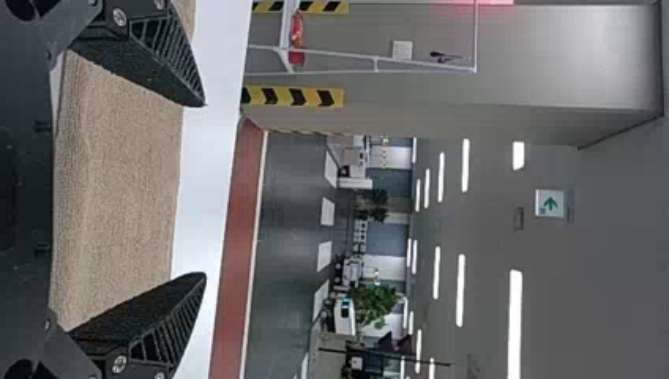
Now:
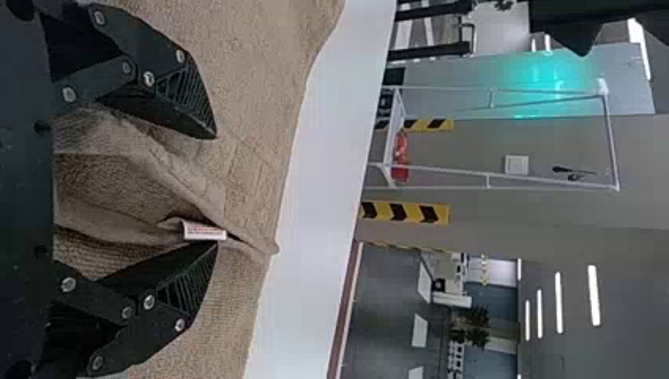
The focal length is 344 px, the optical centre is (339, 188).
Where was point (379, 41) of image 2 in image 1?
out of view
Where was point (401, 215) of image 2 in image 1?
[300, 100]
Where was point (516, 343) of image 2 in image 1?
[409, 215]
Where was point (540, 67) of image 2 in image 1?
out of view
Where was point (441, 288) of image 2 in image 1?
[346, 174]
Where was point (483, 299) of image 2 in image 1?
[383, 182]
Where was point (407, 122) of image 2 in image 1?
[303, 4]
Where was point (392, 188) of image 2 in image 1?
[290, 73]
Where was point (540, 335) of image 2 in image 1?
[426, 206]
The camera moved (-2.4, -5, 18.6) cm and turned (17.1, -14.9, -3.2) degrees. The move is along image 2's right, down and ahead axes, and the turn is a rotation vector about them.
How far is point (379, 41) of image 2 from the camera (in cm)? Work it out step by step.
Same point in image 1: out of view, so can't triangulate
Depth ≈ 55.3 cm
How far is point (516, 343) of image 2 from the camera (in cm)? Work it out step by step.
Same point in image 1: (409, 215)
Lens distortion: small
Without the rotation = (409, 215) rotated by (-17.1, 14.9, 3.2) degrees = (515, 341)
Disparity in y = 341 - 343 = -2 px, too small to triangulate
Depth ≈ 1176.2 cm
